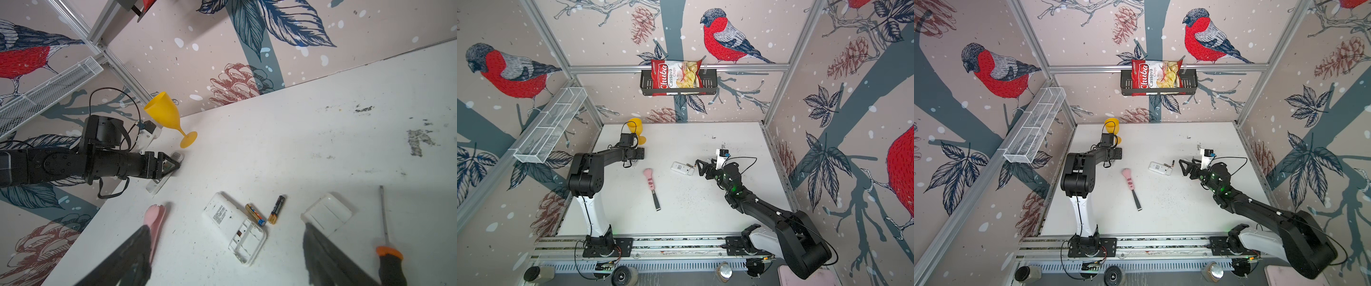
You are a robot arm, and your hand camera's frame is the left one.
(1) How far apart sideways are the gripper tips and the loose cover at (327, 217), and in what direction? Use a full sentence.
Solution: Laterally, the loose cover at (327, 217) lies away from the gripper tips by 13.7 cm right.
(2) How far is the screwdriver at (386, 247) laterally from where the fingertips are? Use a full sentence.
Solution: The lateral offset of the screwdriver at (386, 247) from the gripper fingertips is 16.4 cm right.
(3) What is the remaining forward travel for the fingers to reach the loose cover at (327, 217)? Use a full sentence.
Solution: For the fingertips to be even with the loose cover at (327, 217), the arm must advance 8.6 cm.
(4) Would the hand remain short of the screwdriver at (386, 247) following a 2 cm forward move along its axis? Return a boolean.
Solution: true
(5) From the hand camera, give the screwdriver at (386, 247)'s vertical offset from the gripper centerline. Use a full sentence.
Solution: In the wrist view, the vertical jog that puts the tool tip in line with the screwdriver at (386, 247) is 7.8 cm down.
